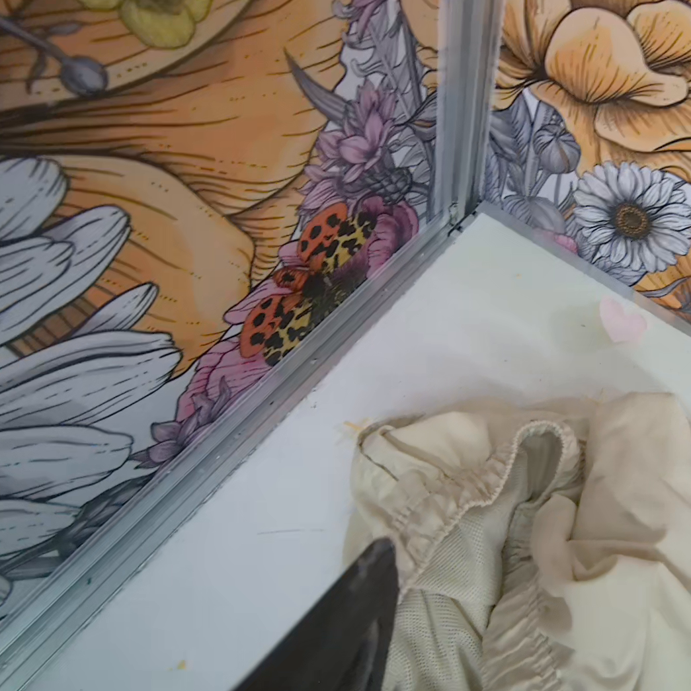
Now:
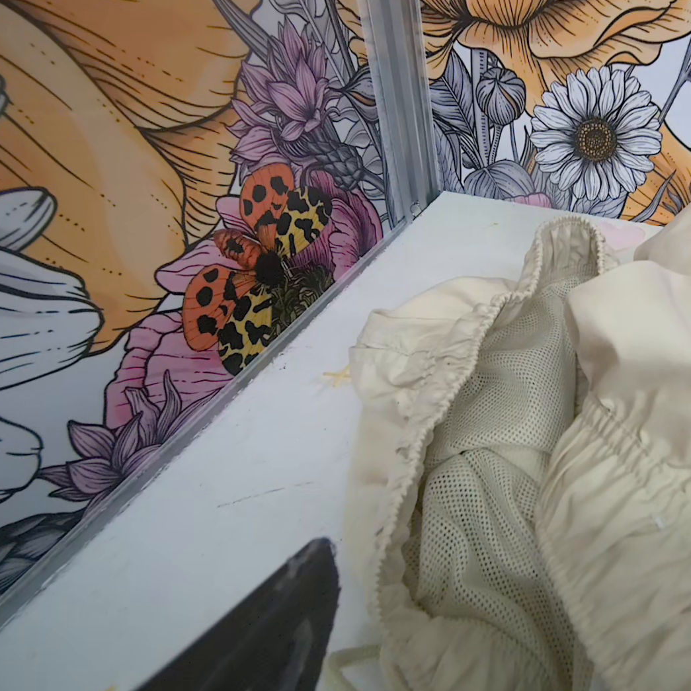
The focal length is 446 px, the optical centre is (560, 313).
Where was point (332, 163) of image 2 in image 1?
[383, 187]
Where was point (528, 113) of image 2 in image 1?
[577, 173]
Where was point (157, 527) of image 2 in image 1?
[214, 540]
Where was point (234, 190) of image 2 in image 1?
[295, 236]
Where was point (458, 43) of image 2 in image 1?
[528, 91]
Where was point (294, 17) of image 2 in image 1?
[374, 76]
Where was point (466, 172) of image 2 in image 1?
[507, 193]
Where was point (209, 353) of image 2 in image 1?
[256, 356]
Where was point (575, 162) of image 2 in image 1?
[608, 229]
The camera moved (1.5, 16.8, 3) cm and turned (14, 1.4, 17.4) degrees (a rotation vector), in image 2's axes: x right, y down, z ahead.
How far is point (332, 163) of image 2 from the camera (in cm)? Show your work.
Match in image 1: (383, 187)
Lens distortion: small, but non-square pixels can throw off triangulation
Estimated depth: about 38.6 cm
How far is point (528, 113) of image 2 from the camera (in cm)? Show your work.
Match in image 1: (577, 173)
Lens distortion: small, but non-square pixels can throw off triangulation
Estimated depth: about 44.3 cm
